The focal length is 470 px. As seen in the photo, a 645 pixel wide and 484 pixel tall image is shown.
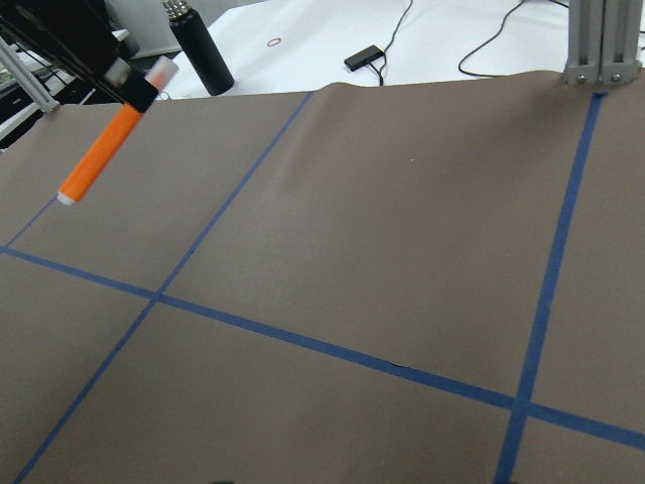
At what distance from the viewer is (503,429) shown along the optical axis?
31.6 centimetres

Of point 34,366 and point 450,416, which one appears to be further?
point 34,366

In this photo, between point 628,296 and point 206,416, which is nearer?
point 628,296

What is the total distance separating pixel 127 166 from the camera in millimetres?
793

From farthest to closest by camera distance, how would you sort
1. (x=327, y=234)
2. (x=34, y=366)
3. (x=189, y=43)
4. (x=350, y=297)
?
1. (x=189, y=43)
2. (x=34, y=366)
3. (x=327, y=234)
4. (x=350, y=297)

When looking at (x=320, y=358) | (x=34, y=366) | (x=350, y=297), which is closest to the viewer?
(x=320, y=358)

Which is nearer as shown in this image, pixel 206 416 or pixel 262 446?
pixel 262 446

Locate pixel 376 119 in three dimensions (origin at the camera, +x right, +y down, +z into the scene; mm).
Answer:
(71, -159, 611)

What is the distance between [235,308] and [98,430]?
17.2cm

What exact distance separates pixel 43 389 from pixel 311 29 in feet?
3.30

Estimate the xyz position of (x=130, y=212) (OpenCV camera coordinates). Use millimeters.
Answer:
(-285, -42, 690)

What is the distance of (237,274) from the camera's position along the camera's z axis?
20.29 inches

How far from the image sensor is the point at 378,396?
36.3cm

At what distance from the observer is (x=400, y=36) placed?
0.98m

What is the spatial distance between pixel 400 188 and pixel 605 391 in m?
0.28

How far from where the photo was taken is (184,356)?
46.5 centimetres

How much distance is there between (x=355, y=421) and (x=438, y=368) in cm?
7.6

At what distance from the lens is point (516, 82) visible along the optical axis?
553 millimetres

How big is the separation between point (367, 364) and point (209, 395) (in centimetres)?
15.1

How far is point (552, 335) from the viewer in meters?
0.34

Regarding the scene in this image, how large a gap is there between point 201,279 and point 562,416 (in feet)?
1.25

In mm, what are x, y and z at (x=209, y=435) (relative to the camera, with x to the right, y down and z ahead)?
(-97, 167, 397)

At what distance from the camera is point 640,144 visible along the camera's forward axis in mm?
427
